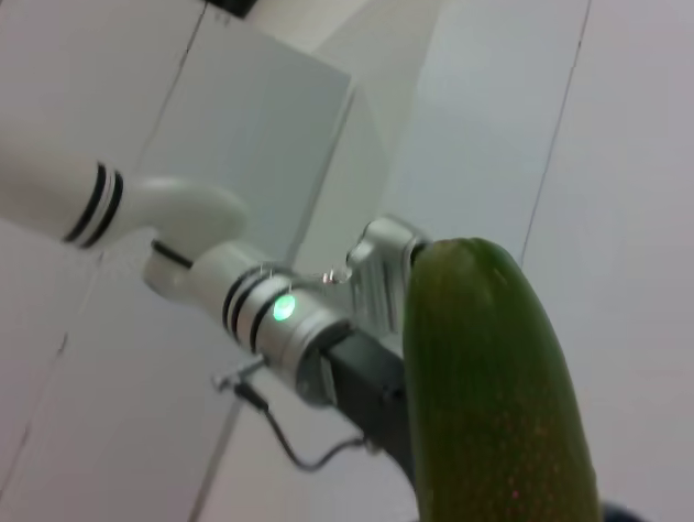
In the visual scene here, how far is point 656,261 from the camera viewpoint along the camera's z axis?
0.550 metres

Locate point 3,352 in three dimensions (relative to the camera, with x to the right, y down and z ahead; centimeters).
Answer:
(-59.3, 15.9, 116.7)

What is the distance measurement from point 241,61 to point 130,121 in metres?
0.238

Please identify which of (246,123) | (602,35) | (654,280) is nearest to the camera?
(654,280)

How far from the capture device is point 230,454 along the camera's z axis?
1196mm

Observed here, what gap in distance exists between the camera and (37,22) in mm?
1174

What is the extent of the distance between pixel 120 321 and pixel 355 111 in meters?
0.587

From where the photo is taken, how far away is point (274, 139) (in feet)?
4.257

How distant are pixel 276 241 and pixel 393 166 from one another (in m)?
0.362

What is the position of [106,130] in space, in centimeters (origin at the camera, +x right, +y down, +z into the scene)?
(-43.1, -23.4, 120.6)

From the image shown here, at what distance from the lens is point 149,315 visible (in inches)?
47.73

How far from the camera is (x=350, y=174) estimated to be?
119.6 cm

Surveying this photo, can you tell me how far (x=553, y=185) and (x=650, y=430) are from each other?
27.7 centimetres

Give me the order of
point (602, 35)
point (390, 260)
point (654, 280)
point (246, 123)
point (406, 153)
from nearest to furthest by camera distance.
1. point (390, 260)
2. point (654, 280)
3. point (602, 35)
4. point (406, 153)
5. point (246, 123)

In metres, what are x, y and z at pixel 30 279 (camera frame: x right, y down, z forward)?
(-0.550, 0.032, 1.171)

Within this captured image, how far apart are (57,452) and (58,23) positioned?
75.5 cm

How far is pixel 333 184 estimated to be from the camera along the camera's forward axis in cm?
125.7

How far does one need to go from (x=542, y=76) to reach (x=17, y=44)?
0.901 metres

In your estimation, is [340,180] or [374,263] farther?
[340,180]

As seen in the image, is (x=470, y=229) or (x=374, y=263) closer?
(x=374, y=263)

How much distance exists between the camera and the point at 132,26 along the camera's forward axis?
122.3cm

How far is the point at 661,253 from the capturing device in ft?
1.797

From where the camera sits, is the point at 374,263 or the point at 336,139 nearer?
the point at 374,263
